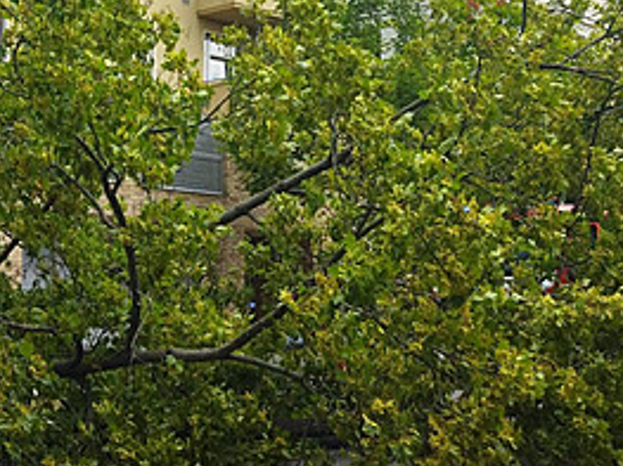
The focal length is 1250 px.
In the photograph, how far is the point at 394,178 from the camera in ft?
23.4

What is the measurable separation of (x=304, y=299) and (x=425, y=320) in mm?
680

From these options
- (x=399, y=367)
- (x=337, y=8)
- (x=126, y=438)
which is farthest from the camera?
(x=337, y=8)

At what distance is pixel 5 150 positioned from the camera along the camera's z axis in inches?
276

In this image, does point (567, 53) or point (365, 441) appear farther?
point (567, 53)

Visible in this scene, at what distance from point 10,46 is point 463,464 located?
11.7 ft

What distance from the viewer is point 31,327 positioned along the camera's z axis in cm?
746

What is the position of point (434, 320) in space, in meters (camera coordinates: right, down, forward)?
(0.63, 0.45, 6.60)

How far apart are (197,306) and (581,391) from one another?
2386 millimetres

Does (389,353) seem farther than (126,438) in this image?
No

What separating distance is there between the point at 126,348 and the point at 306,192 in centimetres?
174

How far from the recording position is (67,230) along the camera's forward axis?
7.31 metres

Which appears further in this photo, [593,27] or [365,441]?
[593,27]

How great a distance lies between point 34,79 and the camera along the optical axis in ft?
22.6

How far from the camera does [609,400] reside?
27.9 feet

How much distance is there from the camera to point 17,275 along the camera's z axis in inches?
343

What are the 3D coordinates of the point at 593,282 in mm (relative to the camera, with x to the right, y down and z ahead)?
(1905, 335, 8750)

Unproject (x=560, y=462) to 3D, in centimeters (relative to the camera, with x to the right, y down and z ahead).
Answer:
(165, 153, 860)

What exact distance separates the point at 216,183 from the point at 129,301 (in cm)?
1746

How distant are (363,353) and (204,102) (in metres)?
2.02

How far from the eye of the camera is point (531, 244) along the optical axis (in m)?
7.54

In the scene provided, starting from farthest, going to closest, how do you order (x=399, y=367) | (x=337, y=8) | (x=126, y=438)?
(x=337, y=8) > (x=126, y=438) > (x=399, y=367)

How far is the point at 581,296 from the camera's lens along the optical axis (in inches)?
286
